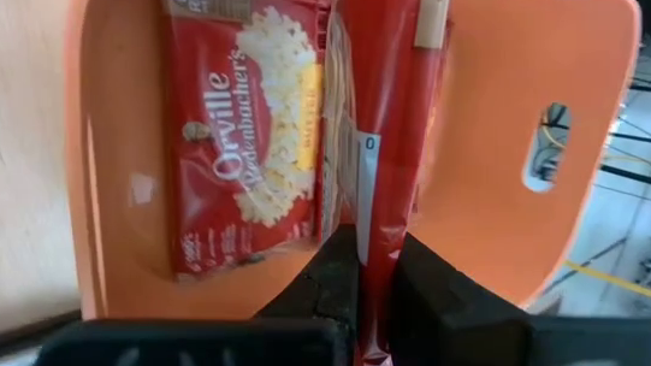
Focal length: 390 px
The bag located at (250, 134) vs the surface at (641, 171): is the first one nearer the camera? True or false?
True.
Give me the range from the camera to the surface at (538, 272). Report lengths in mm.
247 millimeters.
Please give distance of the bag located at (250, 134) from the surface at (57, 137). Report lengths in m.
0.085 meters.
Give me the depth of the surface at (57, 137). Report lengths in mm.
168 millimeters.
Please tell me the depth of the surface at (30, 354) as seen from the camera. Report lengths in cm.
17.6 centimeters.
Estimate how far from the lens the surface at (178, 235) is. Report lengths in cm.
19.7 centimeters.
